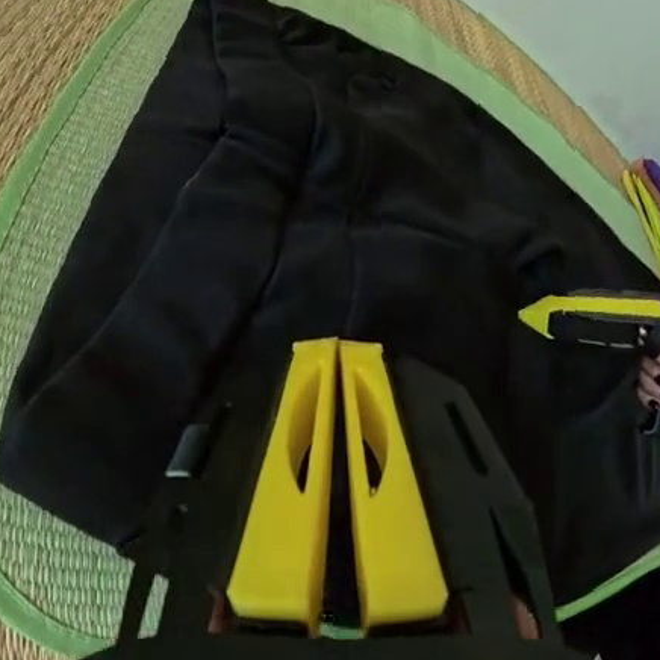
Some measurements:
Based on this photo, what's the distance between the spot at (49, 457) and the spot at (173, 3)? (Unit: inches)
about 18.4 inches
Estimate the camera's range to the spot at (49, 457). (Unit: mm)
about 185 millimetres
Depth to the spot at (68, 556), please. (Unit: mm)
about 178 millimetres
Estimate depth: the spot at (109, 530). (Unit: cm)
about 18.8 centimetres
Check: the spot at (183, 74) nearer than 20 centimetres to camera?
no
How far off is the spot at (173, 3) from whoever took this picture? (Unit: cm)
about 37.6 centimetres
